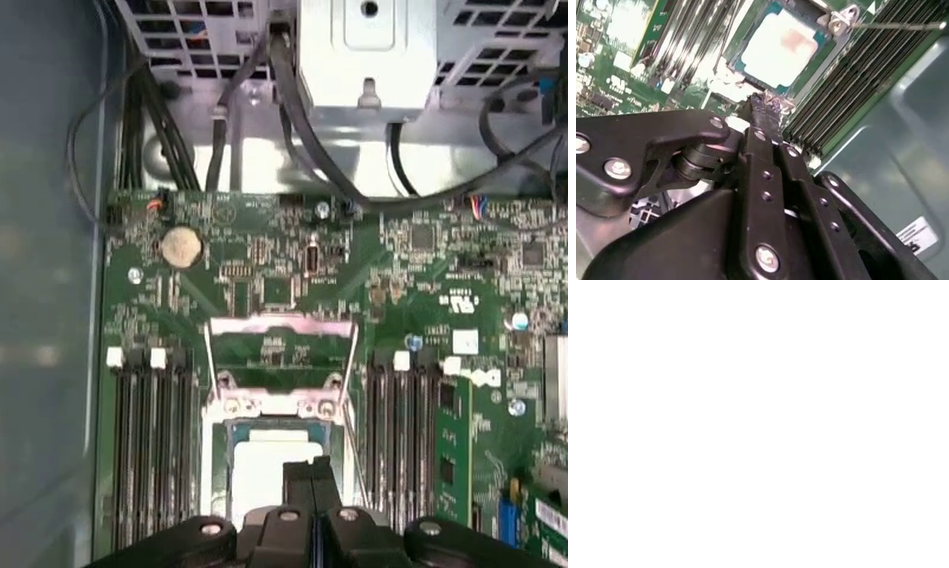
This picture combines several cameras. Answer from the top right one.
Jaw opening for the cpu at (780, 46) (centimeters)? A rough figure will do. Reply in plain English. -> Best guess: 4cm.
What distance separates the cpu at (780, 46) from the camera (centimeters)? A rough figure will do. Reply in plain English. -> Its depth is about 20cm.
